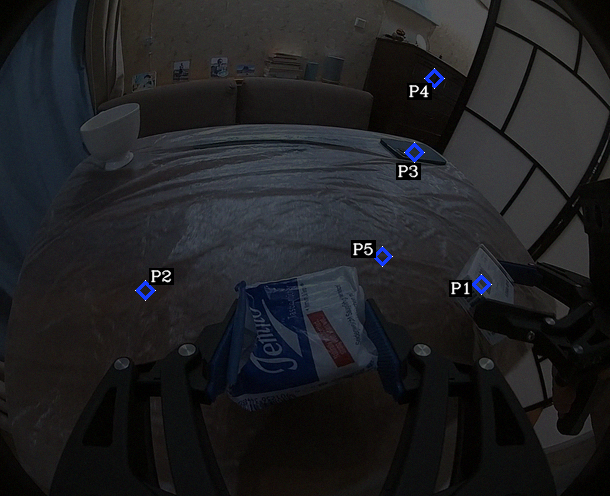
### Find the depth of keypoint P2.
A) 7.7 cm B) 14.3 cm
B

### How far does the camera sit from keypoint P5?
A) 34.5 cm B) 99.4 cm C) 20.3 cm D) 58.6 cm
C

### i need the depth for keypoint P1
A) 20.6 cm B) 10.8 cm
B

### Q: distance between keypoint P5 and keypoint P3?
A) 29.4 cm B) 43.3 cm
A

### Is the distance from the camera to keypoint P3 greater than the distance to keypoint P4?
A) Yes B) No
B

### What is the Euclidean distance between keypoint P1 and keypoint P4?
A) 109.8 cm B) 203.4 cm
B

